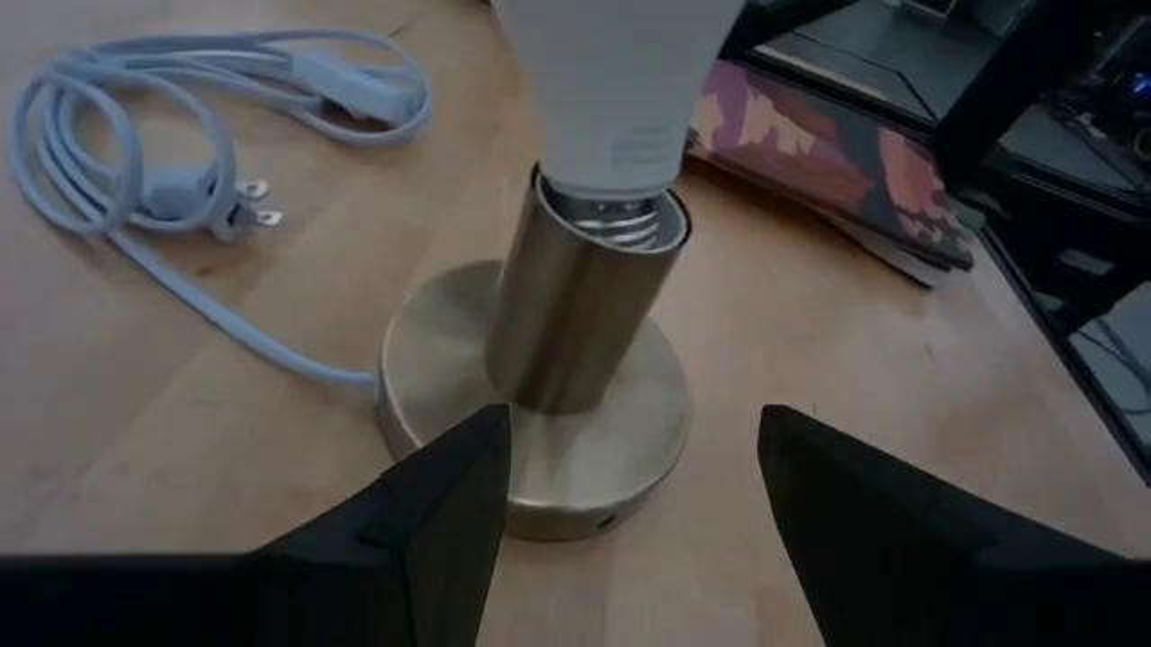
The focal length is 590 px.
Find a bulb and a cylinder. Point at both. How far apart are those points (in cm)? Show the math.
Bulb: at (617, 54), depth ≈ 10.4 cm
Cylinder: at (594, 254), depth ≈ 12.8 cm
Difference in the image plane ≈ 3.3 cm
Depth difference = 12.8 − 10.4 = 2.4 cm
Total distance = √(difference in the image plane² + depth difference²) = √(3.3² + 2.4²) = 4.1 cm
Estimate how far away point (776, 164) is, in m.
0.336
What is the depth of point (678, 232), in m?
0.137
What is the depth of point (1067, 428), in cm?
27.5
